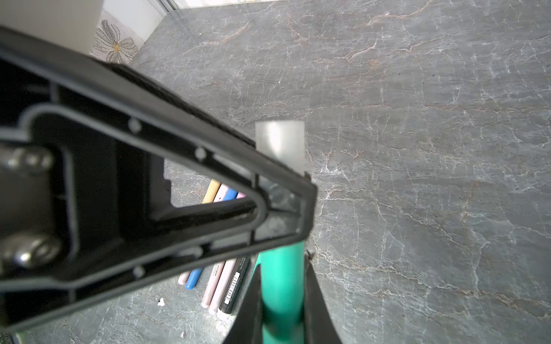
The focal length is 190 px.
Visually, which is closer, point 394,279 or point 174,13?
point 394,279

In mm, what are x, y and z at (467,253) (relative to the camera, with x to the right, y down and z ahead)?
(159, 72, 167)

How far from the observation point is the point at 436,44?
0.253 m

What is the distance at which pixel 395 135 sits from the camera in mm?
226

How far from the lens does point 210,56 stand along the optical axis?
1.386 ft

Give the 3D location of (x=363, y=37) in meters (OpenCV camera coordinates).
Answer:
(0.123, -0.182, 0.298)

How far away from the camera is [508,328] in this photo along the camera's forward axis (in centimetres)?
14.4

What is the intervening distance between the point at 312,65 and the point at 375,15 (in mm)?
122

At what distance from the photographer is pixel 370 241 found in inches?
7.67

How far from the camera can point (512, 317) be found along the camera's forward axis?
5.72 inches

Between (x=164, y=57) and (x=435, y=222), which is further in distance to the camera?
(x=164, y=57)

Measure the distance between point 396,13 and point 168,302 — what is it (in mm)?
493

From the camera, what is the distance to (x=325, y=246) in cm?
20.7

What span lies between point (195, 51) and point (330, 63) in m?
0.329

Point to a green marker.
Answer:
(281, 306)

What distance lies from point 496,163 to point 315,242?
18.7 cm

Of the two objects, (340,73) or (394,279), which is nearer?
(394,279)

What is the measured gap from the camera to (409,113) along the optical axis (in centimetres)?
23.1
